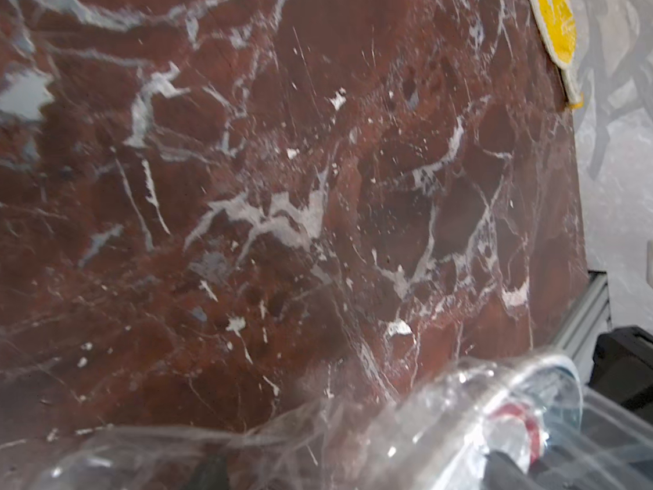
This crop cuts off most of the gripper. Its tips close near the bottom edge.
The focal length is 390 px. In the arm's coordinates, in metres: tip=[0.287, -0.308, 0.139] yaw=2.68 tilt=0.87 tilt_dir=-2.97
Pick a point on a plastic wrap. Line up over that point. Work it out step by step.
Plastic wrap: pixel (342, 448)
Spot straight below the gripper: (173, 365)
Error right in the image ≈ 0.108 m
Error up in the image ≈ -0.073 m
Image right, in the arm's axes = (cos(yaw), sin(yaw)) = (cos(2.68), sin(2.68)) = (-0.895, 0.445)
Image up, in the arm's axes = (-sin(yaw), cos(yaw)) = (-0.445, -0.895)
Move = error right × image right + error up × image up = 0.108 × (-0.895, 0.445) + (-0.073) × (-0.445, -0.895) = (-0.064, 0.113) m
Target = tip + move = (0.287, -0.308) + (-0.064, 0.113) = (0.223, -0.195) m
Distance to move = √((-0.064)² + 0.113²) = 0.130 m
Already lined up (within 0.02 m)? 0.130 ≥ 0.02, so no
